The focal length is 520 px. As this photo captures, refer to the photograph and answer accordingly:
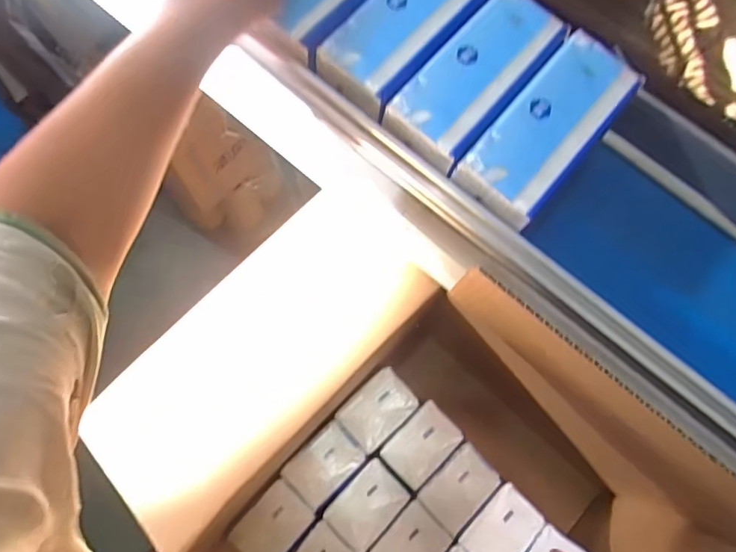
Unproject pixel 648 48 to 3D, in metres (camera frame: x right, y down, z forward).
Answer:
(0.652, -0.530, 1.239)

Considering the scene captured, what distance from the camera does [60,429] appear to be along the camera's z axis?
0.201 metres

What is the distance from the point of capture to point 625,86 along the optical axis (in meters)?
0.369

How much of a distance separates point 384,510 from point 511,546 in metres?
0.147

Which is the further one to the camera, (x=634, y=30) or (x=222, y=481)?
(x=634, y=30)

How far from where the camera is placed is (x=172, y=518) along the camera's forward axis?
46.6cm

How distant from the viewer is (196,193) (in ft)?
3.390

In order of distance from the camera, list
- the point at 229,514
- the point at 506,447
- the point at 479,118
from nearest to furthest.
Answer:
the point at 479,118, the point at 229,514, the point at 506,447

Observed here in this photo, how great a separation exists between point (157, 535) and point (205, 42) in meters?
0.410

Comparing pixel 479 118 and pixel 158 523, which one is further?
pixel 158 523

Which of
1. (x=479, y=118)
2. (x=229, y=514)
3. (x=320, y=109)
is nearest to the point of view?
(x=479, y=118)

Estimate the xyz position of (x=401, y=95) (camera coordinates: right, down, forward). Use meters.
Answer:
(0.023, -0.124, 0.358)

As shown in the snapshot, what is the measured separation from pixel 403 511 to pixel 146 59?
0.533m

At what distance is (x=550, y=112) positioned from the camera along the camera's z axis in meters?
0.361

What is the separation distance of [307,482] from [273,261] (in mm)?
262

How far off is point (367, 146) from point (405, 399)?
337 millimetres

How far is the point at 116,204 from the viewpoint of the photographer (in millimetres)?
279

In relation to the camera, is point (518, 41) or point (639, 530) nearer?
point (518, 41)

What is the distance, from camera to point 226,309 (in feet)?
1.765

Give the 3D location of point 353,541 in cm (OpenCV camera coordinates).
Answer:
(-1.7, 30.0, 59.6)

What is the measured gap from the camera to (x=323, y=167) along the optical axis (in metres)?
0.550

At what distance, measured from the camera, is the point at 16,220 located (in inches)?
9.00

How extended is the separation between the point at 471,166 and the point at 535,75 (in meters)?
0.086
